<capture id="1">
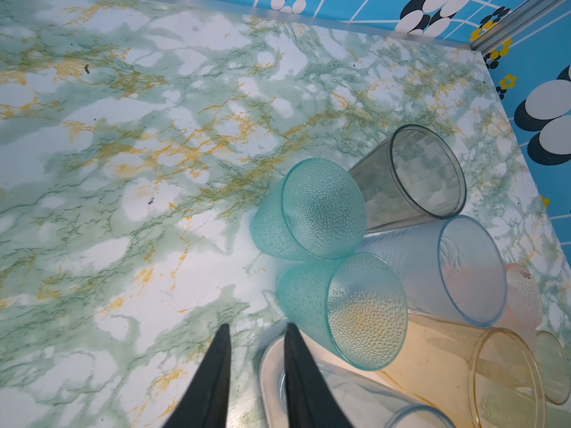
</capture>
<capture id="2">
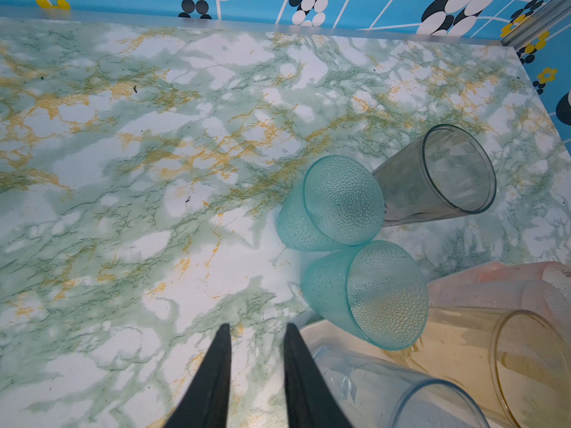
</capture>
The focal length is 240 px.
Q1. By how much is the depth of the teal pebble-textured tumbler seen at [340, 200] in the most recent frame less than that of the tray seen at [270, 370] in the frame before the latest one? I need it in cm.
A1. 4.2 cm

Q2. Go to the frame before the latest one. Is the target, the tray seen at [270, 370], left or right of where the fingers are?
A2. Right

